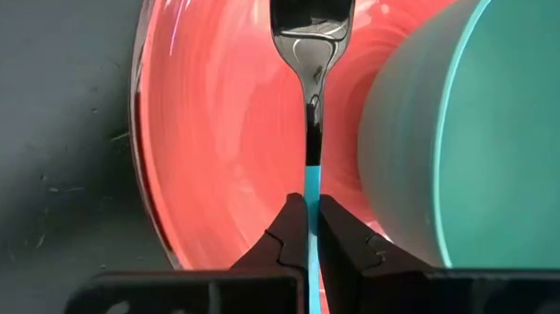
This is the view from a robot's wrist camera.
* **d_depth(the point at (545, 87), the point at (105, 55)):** 4.0 cm
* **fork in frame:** yep
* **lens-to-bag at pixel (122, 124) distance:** no bag in this image
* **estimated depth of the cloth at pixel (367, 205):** no cloth in this image
